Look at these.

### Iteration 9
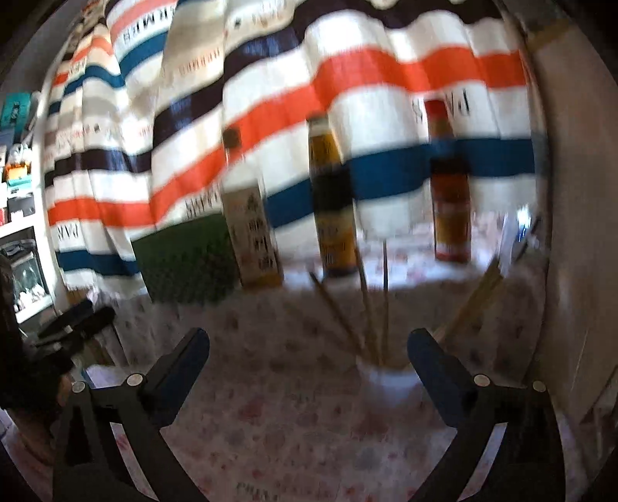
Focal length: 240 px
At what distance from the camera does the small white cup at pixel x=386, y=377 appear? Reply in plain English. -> The small white cup at pixel x=386, y=377 has a depth from the camera of 213 mm.

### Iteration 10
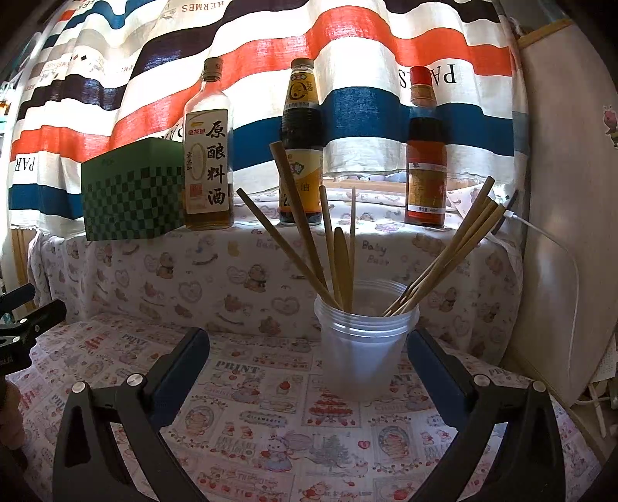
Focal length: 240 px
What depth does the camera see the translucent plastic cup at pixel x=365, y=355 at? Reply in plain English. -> Seen from the camera, the translucent plastic cup at pixel x=365, y=355 lies at a depth of 182 mm.
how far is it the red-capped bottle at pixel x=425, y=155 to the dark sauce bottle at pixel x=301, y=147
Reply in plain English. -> The red-capped bottle at pixel x=425, y=155 and the dark sauce bottle at pixel x=301, y=147 are 172 mm apart.
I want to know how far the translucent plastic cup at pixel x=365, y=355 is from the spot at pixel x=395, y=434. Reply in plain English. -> From the translucent plastic cup at pixel x=365, y=355 to the spot at pixel x=395, y=434 it is 84 mm.
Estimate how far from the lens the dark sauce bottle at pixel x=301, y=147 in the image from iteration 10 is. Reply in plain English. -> In camera coordinates, the dark sauce bottle at pixel x=301, y=147 in the image from iteration 10 has a depth of 276 mm.

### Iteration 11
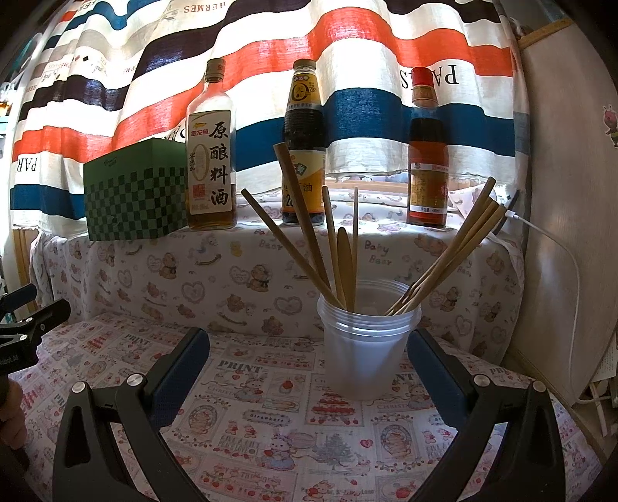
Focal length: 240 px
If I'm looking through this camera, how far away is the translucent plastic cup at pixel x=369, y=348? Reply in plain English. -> Seen from the camera, the translucent plastic cup at pixel x=369, y=348 lies at a depth of 180 mm.
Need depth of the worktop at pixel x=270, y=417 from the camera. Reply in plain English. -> The worktop at pixel x=270, y=417 lies at roughly 183 mm from the camera.
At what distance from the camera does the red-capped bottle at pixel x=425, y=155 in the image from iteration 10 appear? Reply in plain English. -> From the lens, the red-capped bottle at pixel x=425, y=155 in the image from iteration 10 is about 279 mm away.
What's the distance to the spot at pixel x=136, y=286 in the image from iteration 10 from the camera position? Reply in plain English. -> Along the camera's viewing axis, the spot at pixel x=136, y=286 in the image from iteration 10 is 295 mm out.
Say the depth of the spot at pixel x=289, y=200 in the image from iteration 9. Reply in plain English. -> Seen from the camera, the spot at pixel x=289, y=200 in the image from iteration 9 lies at a depth of 363 mm.
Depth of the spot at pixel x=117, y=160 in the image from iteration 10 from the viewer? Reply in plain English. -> The spot at pixel x=117, y=160 in the image from iteration 10 is at a depth of 223 mm.
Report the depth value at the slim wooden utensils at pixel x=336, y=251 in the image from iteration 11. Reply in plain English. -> Seen from the camera, the slim wooden utensils at pixel x=336, y=251 in the image from iteration 11 lies at a depth of 255 mm.
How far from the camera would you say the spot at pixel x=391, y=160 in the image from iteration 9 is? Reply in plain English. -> The distance between the lens and the spot at pixel x=391, y=160 in the image from iteration 9 is 253 mm.
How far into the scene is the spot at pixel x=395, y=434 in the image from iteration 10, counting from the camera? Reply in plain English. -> The estimated depth of the spot at pixel x=395, y=434 in the image from iteration 10 from the camera is 158 mm.
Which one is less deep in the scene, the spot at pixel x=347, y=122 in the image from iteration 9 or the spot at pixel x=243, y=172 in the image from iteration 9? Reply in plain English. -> Comparing how far the spot at pixel x=347, y=122 in the image from iteration 9 and the spot at pixel x=243, y=172 in the image from iteration 9 are from the camera, the nearer is the spot at pixel x=347, y=122 in the image from iteration 9.
